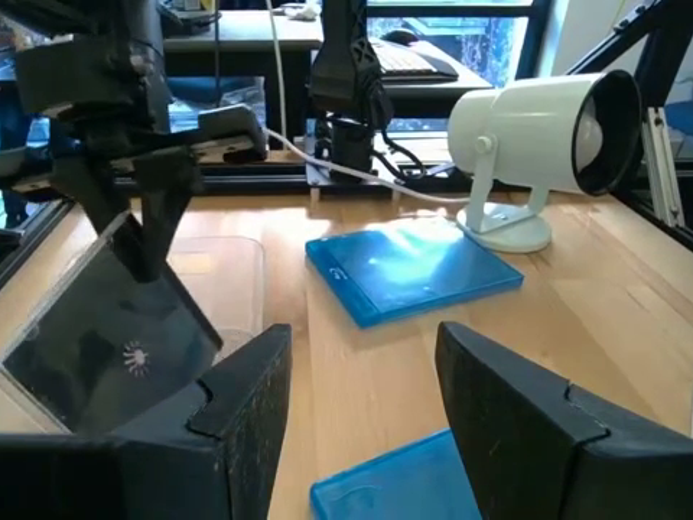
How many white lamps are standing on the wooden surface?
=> One lamp
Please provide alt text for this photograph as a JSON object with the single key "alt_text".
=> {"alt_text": "Robotic grippers above a wooden tabletop with flat plastic cases and a white lamp"}
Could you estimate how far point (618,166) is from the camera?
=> 474 mm
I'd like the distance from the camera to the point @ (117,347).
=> 256 mm
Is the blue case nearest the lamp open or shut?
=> Shut
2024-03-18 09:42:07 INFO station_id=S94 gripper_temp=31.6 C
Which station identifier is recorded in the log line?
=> The recorded station identifier is S94.
